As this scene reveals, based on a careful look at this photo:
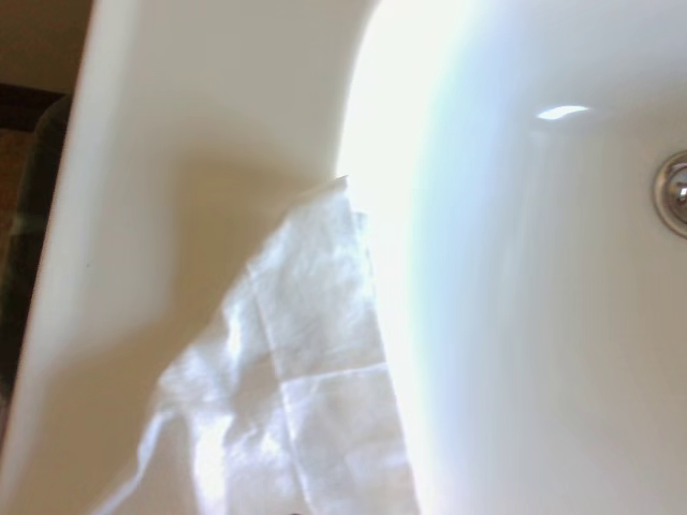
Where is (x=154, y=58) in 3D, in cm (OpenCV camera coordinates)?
(-8.0, -8.2, 26.1)

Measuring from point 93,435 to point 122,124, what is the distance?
4.76 inches

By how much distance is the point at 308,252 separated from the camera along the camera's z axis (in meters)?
0.241

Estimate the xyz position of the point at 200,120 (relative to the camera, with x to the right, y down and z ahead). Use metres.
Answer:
(-0.061, -0.056, 0.259)

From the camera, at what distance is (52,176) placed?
2.493 ft

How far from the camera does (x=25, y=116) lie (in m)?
1.121

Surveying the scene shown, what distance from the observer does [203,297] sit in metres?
0.252

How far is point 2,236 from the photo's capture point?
1.104m

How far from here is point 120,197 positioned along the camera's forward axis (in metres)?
0.255

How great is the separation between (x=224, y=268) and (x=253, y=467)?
0.248ft

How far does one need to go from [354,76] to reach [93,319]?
0.141m

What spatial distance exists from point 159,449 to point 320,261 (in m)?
0.090

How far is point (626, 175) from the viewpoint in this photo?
372mm

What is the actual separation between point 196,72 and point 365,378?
13.9 cm

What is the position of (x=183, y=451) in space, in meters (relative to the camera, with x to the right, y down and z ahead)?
(-0.061, 0.068, 0.232)

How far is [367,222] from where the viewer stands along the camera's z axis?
24.9 cm

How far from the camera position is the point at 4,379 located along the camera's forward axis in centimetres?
69.9

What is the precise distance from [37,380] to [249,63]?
0.488ft
